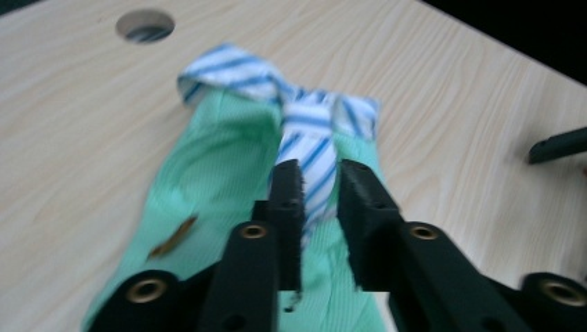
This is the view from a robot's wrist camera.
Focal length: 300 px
How far does the spot at pixel (x=147, y=314) lie from the point of view of this shot? Round it. Use a full sentence.
Judging by eye, the spot at pixel (x=147, y=314) is 5cm from the camera.

How far does the spot at pixel (x=79, y=129) lie from the point of view of this shot? Round it. Use a full sentence.
Judging by eye, the spot at pixel (x=79, y=129) is 21cm from the camera.

How far does the spot at pixel (x=122, y=101) lie from the point of view of this shot? Round it. Use a full sentence.
Judging by eye, the spot at pixel (x=122, y=101) is 22cm from the camera.

How far does the spot at pixel (x=133, y=85) lie from the point of view of this shot? Round it. Use a full sentence.
Judging by eye, the spot at pixel (x=133, y=85) is 23cm from the camera.

How far does the spot at pixel (x=465, y=33) lie from the point of view of this shot? Round it. Use a full sentence.
Judging by eye, the spot at pixel (x=465, y=33) is 33cm from the camera.

How far does the spot at pixel (x=143, y=155) lie from the point of view of this shot? Round it. Use a full sentence.
Judging by eye, the spot at pixel (x=143, y=155) is 20cm from the camera.

What's the depth of the spot at pixel (x=18, y=244) in this frame? Round it. Use a full sentence.
The spot at pixel (x=18, y=244) appears at a camera distance of 17cm.

